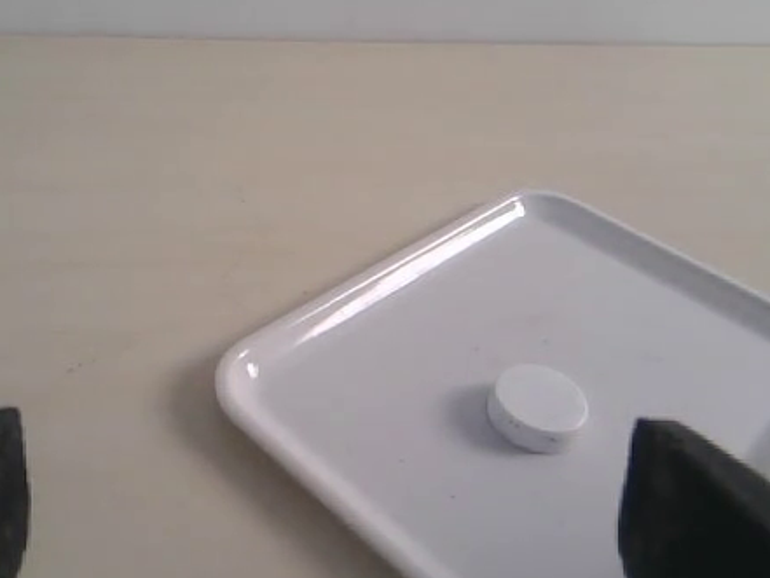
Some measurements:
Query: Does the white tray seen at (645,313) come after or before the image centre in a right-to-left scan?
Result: before
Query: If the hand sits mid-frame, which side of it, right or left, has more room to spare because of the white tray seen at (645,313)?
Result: left
